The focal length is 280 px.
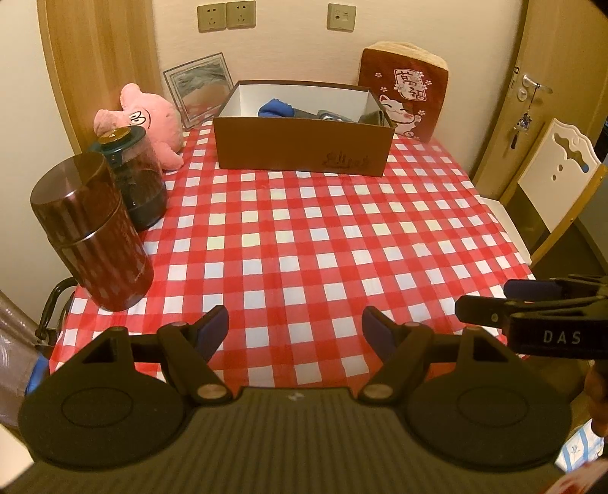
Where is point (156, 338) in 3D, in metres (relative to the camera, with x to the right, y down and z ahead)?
(-0.050, 0.035, 0.090)

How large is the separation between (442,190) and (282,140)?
0.35 metres

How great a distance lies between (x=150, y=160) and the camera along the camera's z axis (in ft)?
1.31

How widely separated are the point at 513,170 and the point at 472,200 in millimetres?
783

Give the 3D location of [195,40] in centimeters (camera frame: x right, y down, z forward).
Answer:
(-29.6, -60.0, 65.1)

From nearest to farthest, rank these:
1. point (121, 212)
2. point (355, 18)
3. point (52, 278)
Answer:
point (121, 212) < point (52, 278) < point (355, 18)

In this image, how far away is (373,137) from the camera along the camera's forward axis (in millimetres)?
490

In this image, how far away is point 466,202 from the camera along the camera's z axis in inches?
20.62

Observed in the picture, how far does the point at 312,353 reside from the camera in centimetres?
31.5

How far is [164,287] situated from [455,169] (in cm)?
67.4

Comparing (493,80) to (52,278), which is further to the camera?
(493,80)

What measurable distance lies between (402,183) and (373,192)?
0.08m

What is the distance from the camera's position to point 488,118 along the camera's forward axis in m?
0.92

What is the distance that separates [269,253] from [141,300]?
0.20 m

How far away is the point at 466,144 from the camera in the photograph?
3.345 feet

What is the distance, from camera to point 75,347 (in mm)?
283

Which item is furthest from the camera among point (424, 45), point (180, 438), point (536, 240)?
point (536, 240)

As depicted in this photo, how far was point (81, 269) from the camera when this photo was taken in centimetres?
26.7

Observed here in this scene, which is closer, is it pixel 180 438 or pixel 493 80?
pixel 180 438

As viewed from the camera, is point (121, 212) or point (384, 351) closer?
point (384, 351)

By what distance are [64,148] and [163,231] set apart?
0.809ft

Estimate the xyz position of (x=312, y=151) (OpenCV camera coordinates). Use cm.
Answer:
(3.3, -17.2, 52.3)

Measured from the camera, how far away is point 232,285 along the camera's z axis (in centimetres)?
37.9
